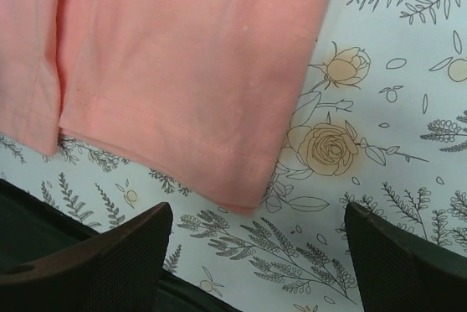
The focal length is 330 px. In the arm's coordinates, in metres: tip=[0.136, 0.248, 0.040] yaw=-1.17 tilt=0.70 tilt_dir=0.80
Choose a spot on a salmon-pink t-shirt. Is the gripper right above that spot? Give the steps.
Salmon-pink t-shirt: pixel (170, 65)
Spot straight below the gripper: (275, 192)
Gap right in the image ≈ -0.058 m
Gap up in the image ≈ 0.065 m
Image right, in the arm's axes = (cos(yaw), sin(yaw)) = (cos(-1.17), sin(-1.17)) = (0.390, -0.921)
Image up, in the arm's axes = (-sin(yaw), cos(yaw)) = (0.921, 0.390)
Move = gap right × image right + gap up × image up = -0.058 × (0.390, -0.921) + 0.065 × (0.921, 0.390) = (0.037, 0.079) m
New position = tip + move = (0.136, 0.248) + (0.037, 0.079) = (0.173, 0.327) m
Distance to move = √(0.037² + 0.079²) = 0.087 m
Lined up (within 0.02 m)? 0.087 ≥ 0.02, so no
